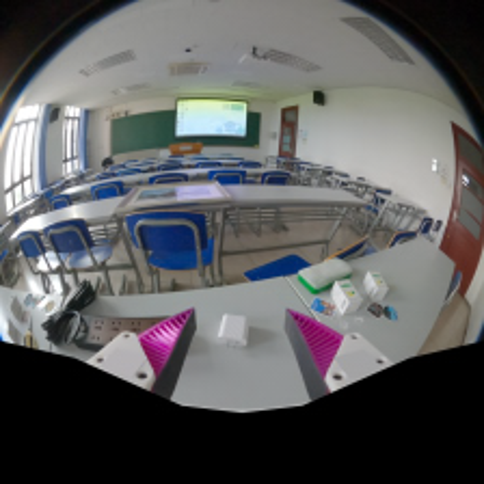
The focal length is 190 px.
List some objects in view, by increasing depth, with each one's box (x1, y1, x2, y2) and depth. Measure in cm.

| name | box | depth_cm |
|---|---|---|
| power strip | [73, 315, 171, 352] | 23.8 |
| small white box | [218, 313, 248, 346] | 30.0 |
| small white box | [331, 279, 363, 313] | 34.5 |
| small white box | [363, 272, 389, 300] | 38.5 |
| blue chair | [125, 212, 214, 292] | 80.6 |
| blue chair | [91, 179, 130, 201] | 147.3 |
| blue chair | [149, 173, 188, 184] | 151.2 |
| blue chair | [207, 169, 246, 184] | 175.6 |
| blue chair | [261, 171, 292, 186] | 193.9 |
| black wall speaker | [313, 91, 324, 106] | 363.3 |
| green chalkboard | [110, 110, 261, 156] | 503.5 |
| projector screen | [175, 99, 246, 138] | 539.6 |

